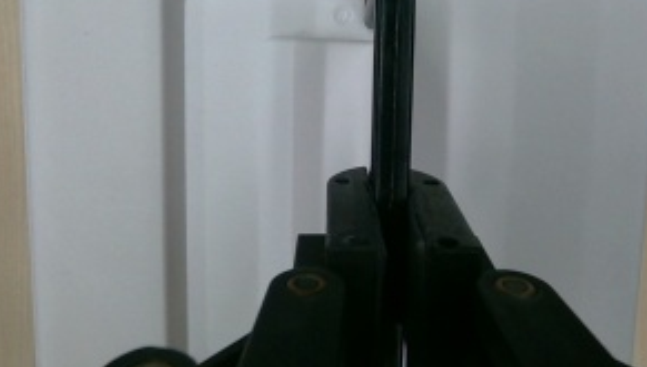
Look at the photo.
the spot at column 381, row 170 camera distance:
91 millimetres
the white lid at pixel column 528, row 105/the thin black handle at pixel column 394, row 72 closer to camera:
The thin black handle
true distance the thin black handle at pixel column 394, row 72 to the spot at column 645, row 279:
347 millimetres
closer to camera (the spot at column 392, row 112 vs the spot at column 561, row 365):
The spot at column 561, row 365
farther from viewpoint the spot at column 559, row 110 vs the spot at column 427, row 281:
The spot at column 559, row 110
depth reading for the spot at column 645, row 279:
342 millimetres
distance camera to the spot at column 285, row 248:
168 millimetres
